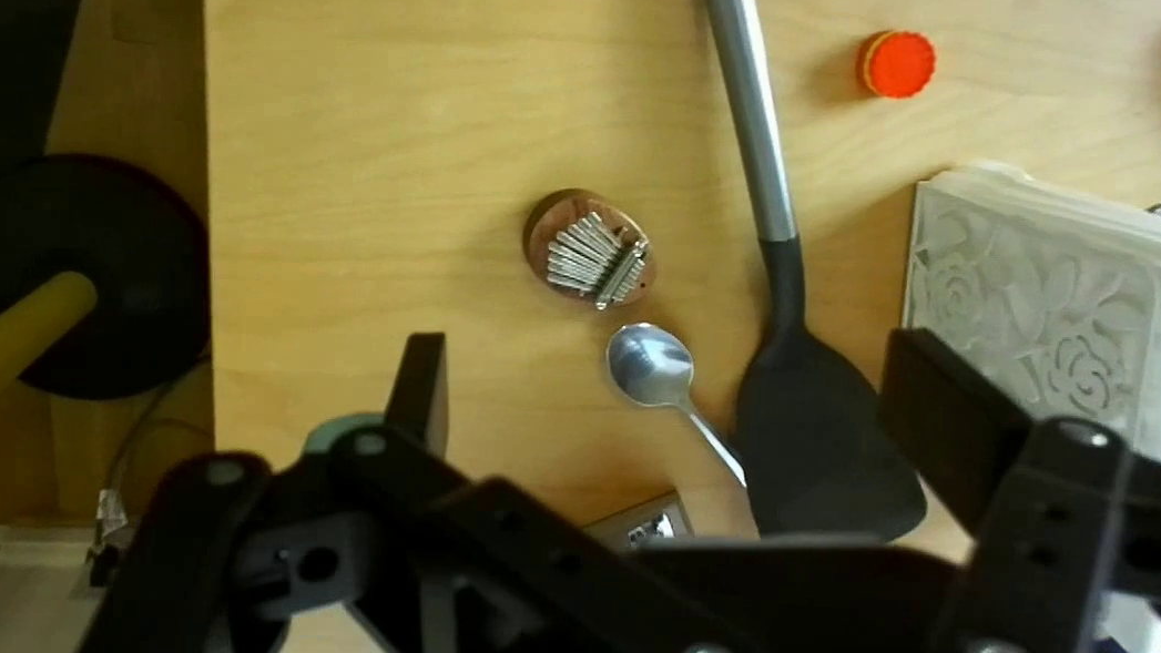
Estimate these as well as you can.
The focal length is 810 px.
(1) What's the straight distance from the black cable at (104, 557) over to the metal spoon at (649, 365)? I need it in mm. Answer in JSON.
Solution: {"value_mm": 1105}
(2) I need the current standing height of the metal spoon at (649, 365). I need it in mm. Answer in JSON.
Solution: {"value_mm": 21}
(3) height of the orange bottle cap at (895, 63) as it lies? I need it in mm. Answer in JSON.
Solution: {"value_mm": 18}
